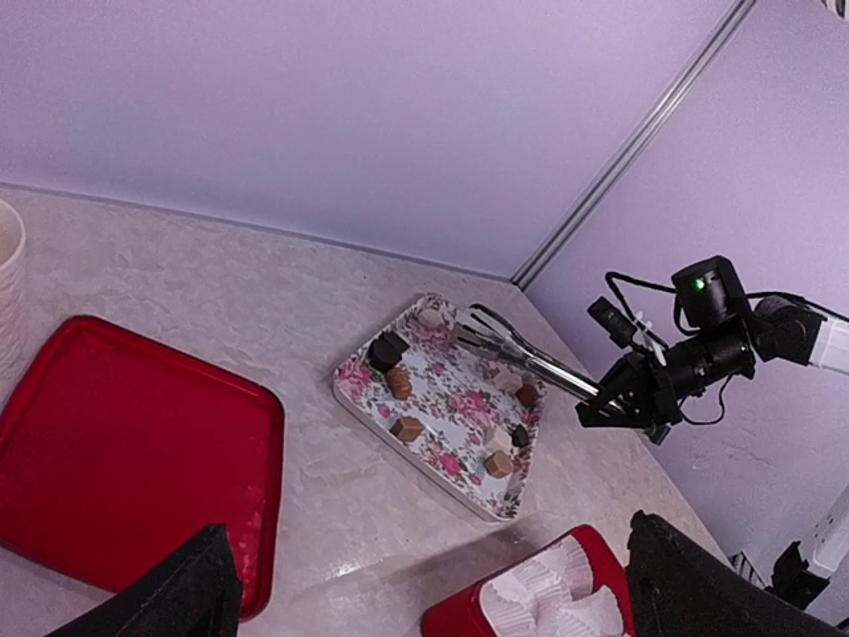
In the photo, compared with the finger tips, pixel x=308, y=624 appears lower.
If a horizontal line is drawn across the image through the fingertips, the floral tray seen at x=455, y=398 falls above it.
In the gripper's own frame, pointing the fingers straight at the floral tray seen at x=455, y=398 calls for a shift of 33 mm right and 214 mm down.
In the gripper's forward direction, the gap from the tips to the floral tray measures 357 mm.
